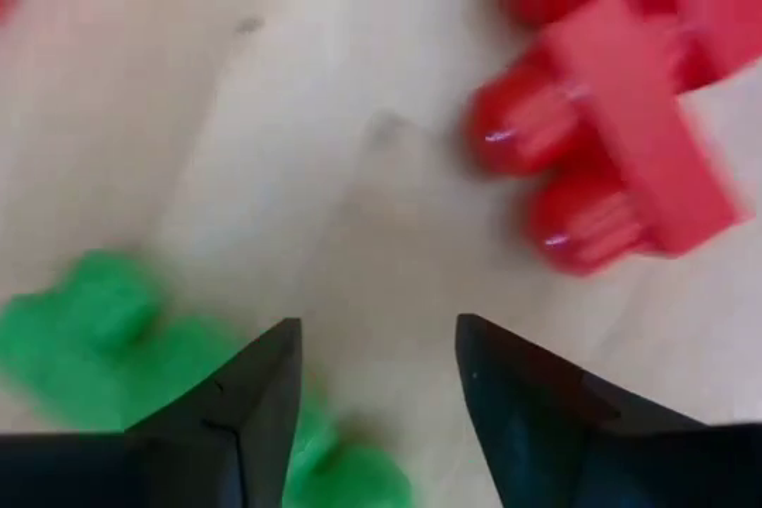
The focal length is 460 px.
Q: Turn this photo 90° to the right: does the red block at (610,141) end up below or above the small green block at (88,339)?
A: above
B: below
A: B
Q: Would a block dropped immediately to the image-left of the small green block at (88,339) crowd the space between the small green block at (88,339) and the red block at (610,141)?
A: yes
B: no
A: B
